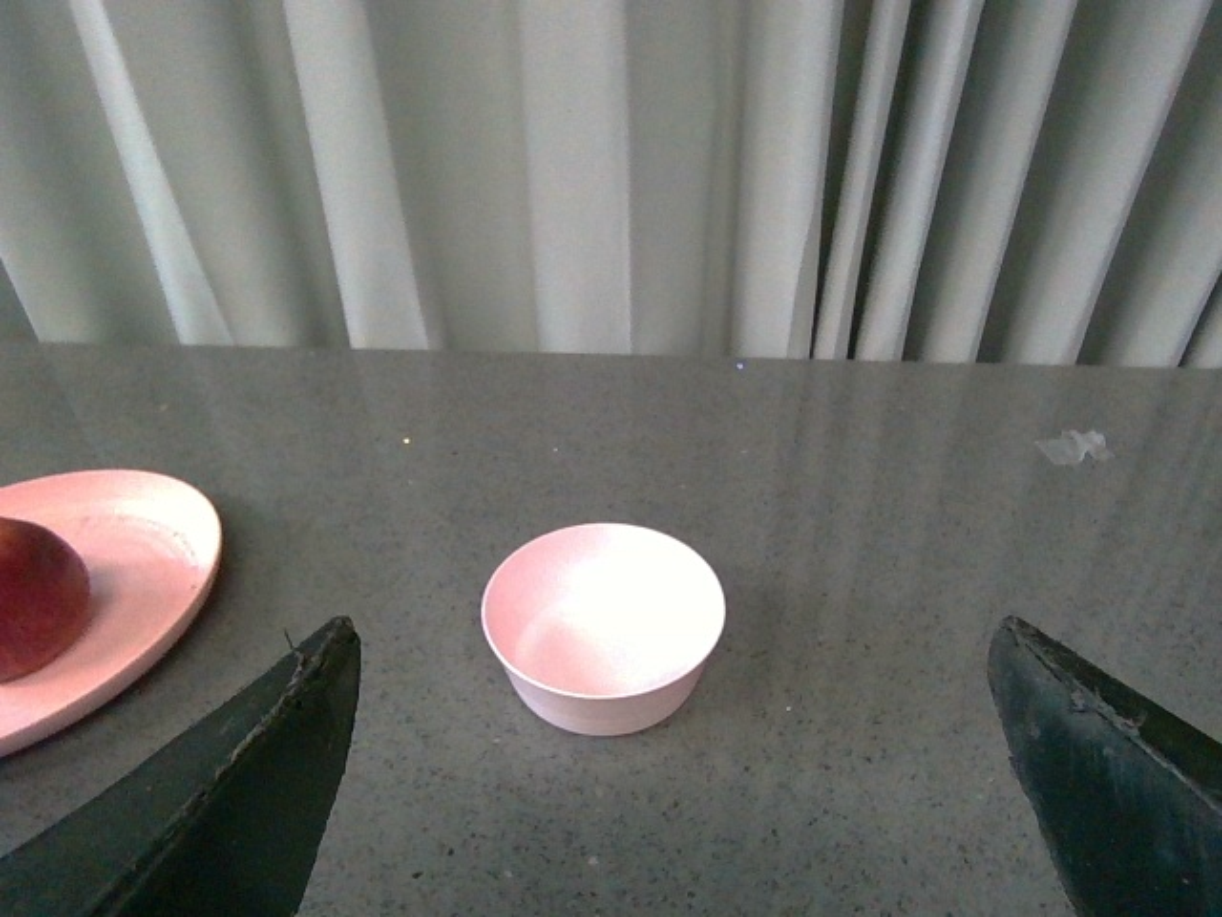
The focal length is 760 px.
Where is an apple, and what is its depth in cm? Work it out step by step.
Pixel: (39, 598)
Opposite edges: (45, 530), (45, 665)
Apparent size = 665 - 530 = 135 px
True size ≈ 7.2 cm
Depth = focal length · true size / apparent size = 760 · 7.2 / 135 = 40.5 cm
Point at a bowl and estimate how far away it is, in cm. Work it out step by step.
Pixel: (606, 627)
Opposite edges: (495, 572), (700, 675)
Apparent size = √((700 - 495)² + (675 - 572)²) = 229 px
True size ≈ 12.2 cm
Depth = focal length · true size / apparent size = 760 · 12.2 / 229 = 40.5 cm
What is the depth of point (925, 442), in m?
0.60
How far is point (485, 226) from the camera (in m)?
0.70
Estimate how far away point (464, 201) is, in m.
0.69
